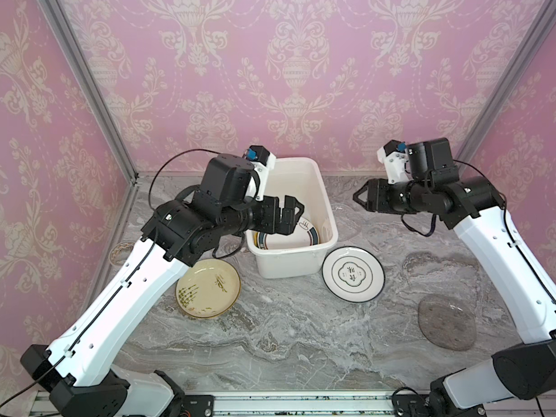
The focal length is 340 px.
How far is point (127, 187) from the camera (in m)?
1.270
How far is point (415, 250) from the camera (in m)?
1.028
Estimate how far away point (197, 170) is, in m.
1.257
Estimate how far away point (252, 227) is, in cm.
57.1
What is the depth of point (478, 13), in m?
0.839
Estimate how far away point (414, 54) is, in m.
0.929
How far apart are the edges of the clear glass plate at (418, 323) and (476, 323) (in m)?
0.150
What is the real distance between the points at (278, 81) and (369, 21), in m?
0.286
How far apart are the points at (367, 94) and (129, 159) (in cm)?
84.9
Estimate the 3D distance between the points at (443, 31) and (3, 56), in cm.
102.9
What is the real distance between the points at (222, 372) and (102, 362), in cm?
46.5
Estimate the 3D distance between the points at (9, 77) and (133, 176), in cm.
57.1
